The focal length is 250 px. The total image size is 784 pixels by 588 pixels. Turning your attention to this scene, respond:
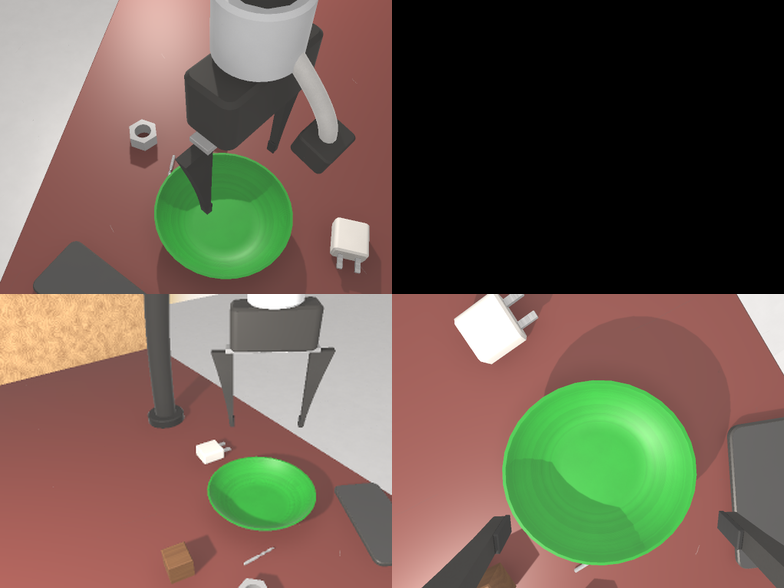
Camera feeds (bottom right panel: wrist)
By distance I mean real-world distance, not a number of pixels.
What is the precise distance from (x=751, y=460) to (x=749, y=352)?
105 millimetres

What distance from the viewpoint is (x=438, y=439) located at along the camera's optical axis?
263 mm

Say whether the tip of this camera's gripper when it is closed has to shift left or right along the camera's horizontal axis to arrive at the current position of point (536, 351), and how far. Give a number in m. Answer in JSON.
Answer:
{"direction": "left", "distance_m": 0.062}

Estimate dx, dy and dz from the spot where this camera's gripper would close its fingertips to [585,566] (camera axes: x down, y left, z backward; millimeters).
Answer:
(104, 14, -167)

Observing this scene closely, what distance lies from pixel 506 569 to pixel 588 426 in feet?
0.64

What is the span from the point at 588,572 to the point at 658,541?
3.93 inches

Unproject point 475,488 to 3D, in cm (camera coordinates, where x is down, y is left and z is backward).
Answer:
(5.1, 12.3, -27.3)

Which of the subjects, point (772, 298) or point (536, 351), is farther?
point (772, 298)

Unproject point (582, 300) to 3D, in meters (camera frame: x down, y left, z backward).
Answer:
(-0.131, 0.005, -0.233)

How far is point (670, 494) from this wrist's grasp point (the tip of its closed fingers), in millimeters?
147

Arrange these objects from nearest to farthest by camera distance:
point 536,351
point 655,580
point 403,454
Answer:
point 536,351, point 403,454, point 655,580

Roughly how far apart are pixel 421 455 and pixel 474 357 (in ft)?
0.39

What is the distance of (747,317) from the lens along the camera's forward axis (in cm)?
23.2

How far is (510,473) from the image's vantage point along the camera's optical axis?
234 mm

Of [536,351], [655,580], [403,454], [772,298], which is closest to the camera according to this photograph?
[536,351]

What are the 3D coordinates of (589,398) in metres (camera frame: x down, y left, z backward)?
(-0.039, -0.001, -0.231)

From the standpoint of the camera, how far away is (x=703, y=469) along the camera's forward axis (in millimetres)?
262

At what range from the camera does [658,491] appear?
0.25 m

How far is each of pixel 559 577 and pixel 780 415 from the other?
0.29 m

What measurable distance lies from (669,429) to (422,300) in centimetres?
26.0

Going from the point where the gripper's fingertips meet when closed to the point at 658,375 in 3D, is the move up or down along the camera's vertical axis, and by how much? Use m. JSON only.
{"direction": "up", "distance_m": 0.101}

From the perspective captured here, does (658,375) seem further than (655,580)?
No

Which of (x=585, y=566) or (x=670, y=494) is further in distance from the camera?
(x=585, y=566)

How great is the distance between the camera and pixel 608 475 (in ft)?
0.86

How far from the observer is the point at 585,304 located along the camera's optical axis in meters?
0.23

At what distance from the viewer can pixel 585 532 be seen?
262mm

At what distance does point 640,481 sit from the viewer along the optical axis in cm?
26.2
